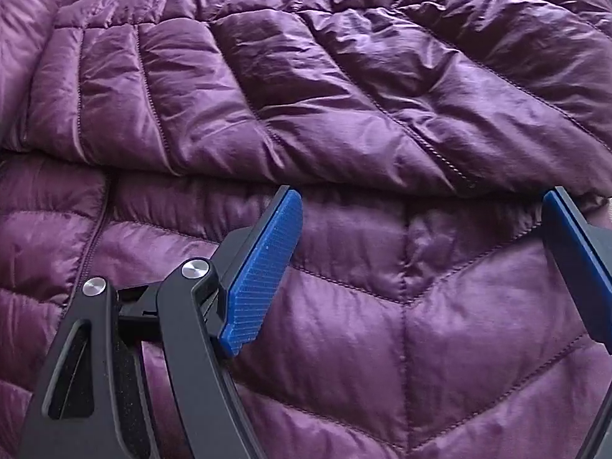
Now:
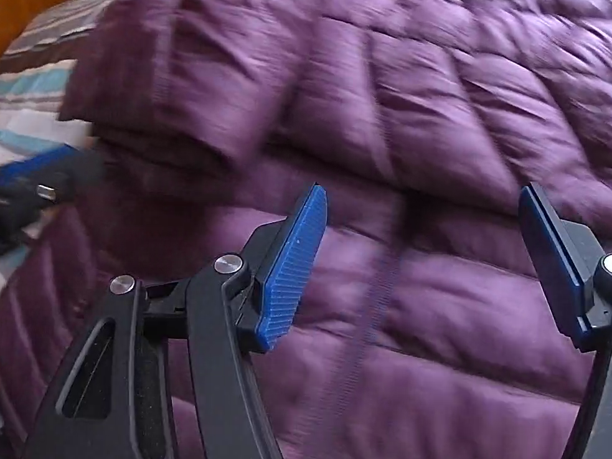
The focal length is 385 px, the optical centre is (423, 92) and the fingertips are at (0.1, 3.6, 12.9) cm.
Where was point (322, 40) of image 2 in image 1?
[51, 50]
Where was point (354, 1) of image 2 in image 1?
[88, 5]
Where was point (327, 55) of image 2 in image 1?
[51, 62]
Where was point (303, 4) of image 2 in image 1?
[37, 17]
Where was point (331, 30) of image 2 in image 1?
[59, 38]
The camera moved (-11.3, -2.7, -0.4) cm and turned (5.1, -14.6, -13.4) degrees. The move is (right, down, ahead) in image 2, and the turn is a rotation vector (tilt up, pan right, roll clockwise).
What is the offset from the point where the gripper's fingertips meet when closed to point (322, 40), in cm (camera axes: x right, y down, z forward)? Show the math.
Same point in image 1: (51, 50)
Lens distortion: too large to triangulate
Depth ≈ 20.1 cm
Right of the camera ≈ -5.4 cm
Down from the camera ≈ -2.8 cm
From the fingertips = (right, down, depth) - fingertips = (-5.4, -2.8, 20.1) - (0.1, 3.6, 12.9) = (-5.5, -6.4, 7.2) cm
Between the fingers? no
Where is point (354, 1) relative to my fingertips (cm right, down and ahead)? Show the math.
Same point in image 1: (88, 5)
Lens distortion: too large to triangulate
Depth ≈ 23.9 cm
Right of the camera ≈ -4.4 cm
Down from the camera ≈ -5.8 cm
From the fingertips = (right, down, depth) - fingertips = (-4.4, -5.8, 23.9) - (0.1, 3.6, 12.9) = (-4.5, -9.4, 11.0) cm
Between the fingers? no
